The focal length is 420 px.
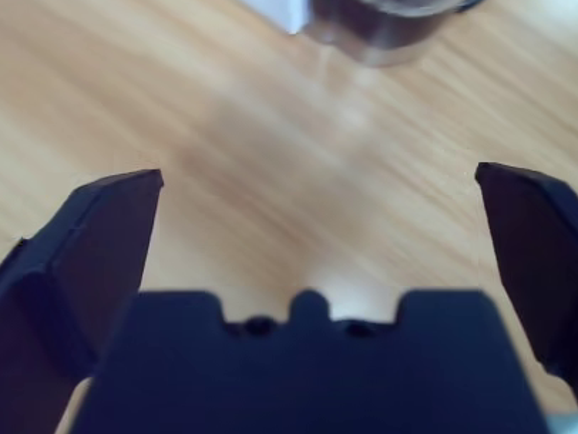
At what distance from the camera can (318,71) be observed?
0.782ft

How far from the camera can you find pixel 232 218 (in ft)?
0.767

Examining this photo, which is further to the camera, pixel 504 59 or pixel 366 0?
pixel 504 59

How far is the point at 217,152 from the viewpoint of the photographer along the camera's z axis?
23.5cm

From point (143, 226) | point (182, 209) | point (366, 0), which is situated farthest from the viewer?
point (182, 209)

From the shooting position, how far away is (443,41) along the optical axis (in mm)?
240

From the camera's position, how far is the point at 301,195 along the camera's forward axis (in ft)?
0.770

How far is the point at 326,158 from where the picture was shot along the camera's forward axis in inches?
9.28

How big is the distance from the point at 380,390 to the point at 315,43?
227 mm

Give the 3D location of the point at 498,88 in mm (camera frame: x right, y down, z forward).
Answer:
(123, -75, 238)

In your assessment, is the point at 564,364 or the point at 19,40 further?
the point at 19,40

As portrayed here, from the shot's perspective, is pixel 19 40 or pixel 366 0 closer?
pixel 366 0

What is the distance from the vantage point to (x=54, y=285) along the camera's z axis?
0.074 metres

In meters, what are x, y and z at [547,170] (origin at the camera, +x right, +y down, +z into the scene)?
(0.149, -0.027, 0.236)

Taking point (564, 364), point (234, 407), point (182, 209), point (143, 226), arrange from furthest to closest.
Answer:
point (182, 209)
point (143, 226)
point (564, 364)
point (234, 407)

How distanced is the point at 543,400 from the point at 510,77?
0.179m

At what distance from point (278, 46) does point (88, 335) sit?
0.199 metres

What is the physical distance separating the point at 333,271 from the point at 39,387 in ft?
0.556

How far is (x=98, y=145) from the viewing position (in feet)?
0.771

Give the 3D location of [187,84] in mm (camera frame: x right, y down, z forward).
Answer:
(-57, -75, 237)

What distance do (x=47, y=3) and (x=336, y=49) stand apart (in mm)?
167

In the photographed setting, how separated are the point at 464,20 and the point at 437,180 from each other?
0.098 m

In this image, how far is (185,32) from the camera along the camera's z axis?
0.784 feet
